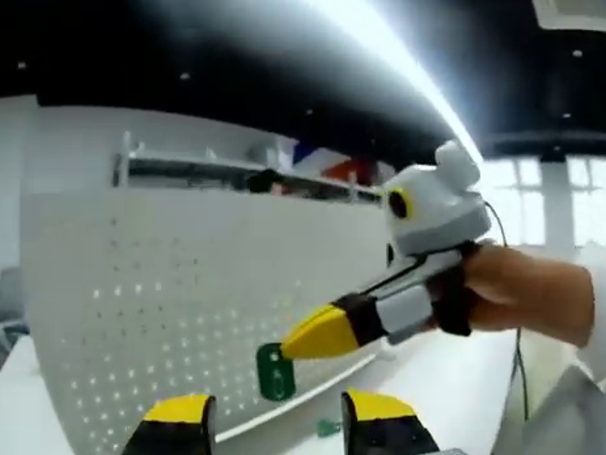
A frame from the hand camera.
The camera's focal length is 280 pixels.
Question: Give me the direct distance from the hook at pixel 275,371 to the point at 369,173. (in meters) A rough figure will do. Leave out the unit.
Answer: 5.2

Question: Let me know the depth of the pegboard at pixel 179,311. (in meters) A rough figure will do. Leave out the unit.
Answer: 0.3

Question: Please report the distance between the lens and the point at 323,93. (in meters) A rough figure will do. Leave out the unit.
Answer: 2.8

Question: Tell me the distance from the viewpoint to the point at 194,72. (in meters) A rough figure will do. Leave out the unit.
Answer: 2.1

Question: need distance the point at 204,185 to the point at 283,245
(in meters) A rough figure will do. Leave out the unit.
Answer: 2.8

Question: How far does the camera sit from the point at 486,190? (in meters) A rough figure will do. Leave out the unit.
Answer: 4.5

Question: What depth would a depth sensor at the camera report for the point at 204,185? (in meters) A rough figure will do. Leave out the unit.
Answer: 2.9

